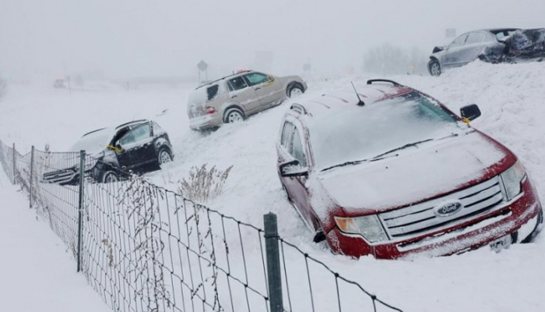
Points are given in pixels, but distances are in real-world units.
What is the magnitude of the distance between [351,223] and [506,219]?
135 centimetres

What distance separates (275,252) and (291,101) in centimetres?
1381

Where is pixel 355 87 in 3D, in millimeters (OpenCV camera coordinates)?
(1226, -1007, 5941)

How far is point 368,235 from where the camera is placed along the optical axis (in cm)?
363

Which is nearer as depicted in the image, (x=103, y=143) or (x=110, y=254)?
(x=110, y=254)

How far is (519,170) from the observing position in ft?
12.9

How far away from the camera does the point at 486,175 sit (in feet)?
12.0

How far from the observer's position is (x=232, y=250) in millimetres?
5230

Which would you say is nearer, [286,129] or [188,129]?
[286,129]

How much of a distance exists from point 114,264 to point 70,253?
1.72m

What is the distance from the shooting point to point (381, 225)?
3602 millimetres

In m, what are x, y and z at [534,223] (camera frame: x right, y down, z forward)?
(2.41, 0.62, 3.70)

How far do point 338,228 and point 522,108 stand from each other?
15.8 feet

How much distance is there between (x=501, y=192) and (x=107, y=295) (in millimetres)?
4030

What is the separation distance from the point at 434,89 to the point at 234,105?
7.34m

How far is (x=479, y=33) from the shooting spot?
1331 cm

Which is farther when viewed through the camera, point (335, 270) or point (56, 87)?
point (56, 87)

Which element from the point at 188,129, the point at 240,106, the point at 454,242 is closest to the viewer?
the point at 454,242

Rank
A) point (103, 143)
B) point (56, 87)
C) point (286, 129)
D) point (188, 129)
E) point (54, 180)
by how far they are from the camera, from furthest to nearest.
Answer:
1. point (56, 87)
2. point (188, 129)
3. point (103, 143)
4. point (54, 180)
5. point (286, 129)

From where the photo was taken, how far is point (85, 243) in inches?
206

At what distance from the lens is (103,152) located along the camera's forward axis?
36.5 feet

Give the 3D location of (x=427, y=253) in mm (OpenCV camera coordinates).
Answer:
(1347, 851, 3502)

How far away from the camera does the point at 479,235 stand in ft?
11.4
